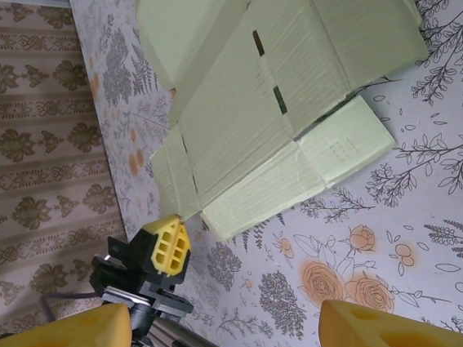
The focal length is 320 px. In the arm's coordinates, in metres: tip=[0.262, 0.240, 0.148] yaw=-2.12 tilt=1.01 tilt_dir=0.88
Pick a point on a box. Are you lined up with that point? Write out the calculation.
Box: pixel (284, 114)
Going straight down, the gripper lands at: (443, 216)
Offset right in the image ≈ -0.087 m
Offset up in the image ≈ 0.048 m
Image right, in the arm's axes = (cos(yaw), sin(yaw)) = (cos(-2.12), sin(-2.12)) = (-0.522, -0.853)
Image up, in the arm's axes = (-sin(yaw), cos(yaw)) = (0.853, -0.522)
Move = offset right · image right + offset up · image up = -0.087 · (-0.522, -0.853) + 0.048 · (0.853, -0.522) = (0.086, 0.049) m
Target = tip + move = (0.262, 0.240) + (0.086, 0.049) = (0.348, 0.289) m
Distance to move = √(0.086² + 0.049²) = 0.099 m
Lined up (within 0.02 m)? 0.099 ≥ 0.02, so no
